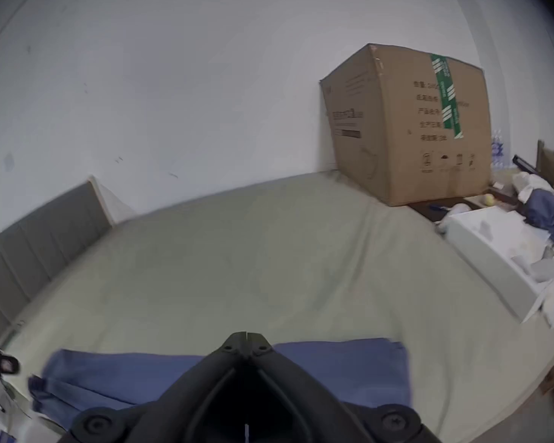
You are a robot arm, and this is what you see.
<question>Does the gap between the lens and the point at x=144, y=194 exceed 600 millimetres? Return JSON.</question>
<answer>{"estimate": true}</answer>
<question>Tell me which of the point at x=157, y=212 and the point at x=426, y=242 sits nearer to the lens. Return JSON.</question>
<answer>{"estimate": "point at x=426, y=242"}</answer>
<question>distance from camera to the point at x=142, y=179 (millimeters)? Return JSON.</question>
<answer>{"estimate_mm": 1144}</answer>
<question>So which is further, the point at x=287, y=264 or the point at x=234, y=303? Return JSON.</question>
<answer>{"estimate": "point at x=287, y=264"}</answer>
<question>how far is it the point at x=283, y=243 to the point at x=142, y=179
(Unit: millimeters) Return JSON.</question>
<answer>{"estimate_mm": 1077}</answer>
<question>Please give distance of the point at x=157, y=212 from the point at x=426, y=242. (Unit: millimeters) Return JSON.</question>
<answer>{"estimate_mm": 1308}</answer>
